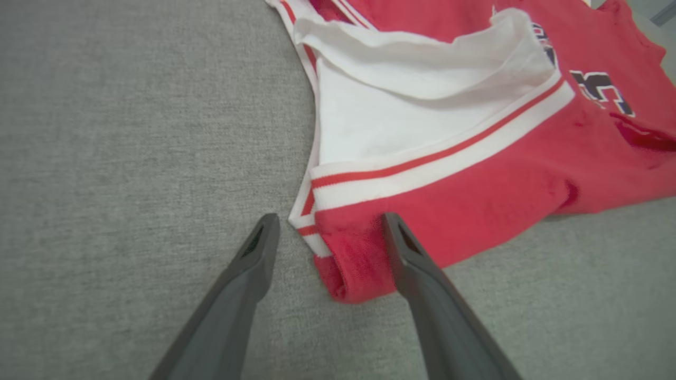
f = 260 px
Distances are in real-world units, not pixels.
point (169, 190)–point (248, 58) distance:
3 in
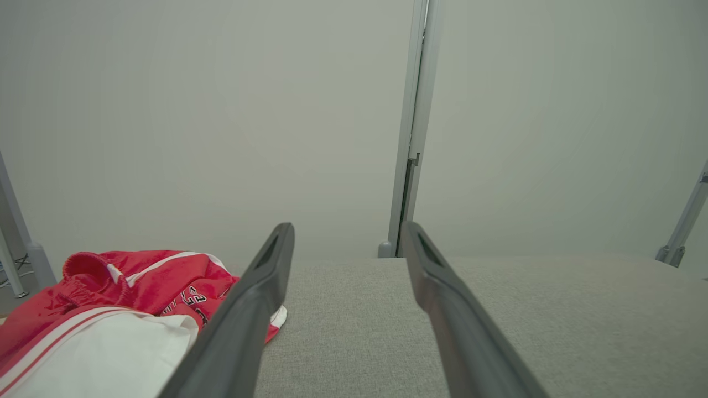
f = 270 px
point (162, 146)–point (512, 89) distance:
34 in
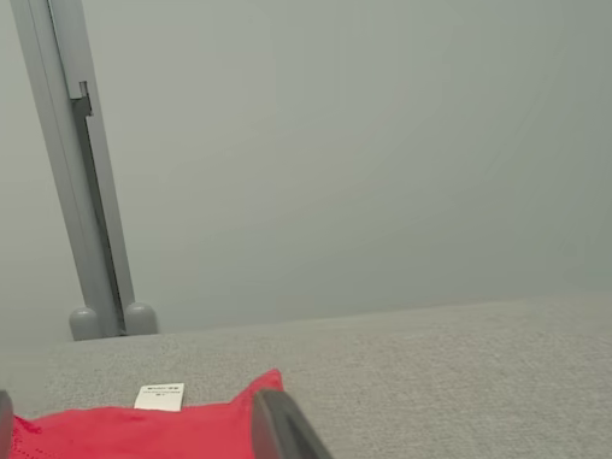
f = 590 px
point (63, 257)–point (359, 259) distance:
14 in
